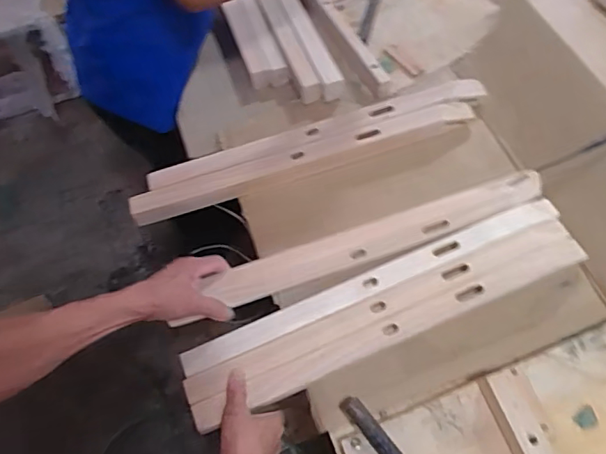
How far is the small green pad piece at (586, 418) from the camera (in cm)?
61.3
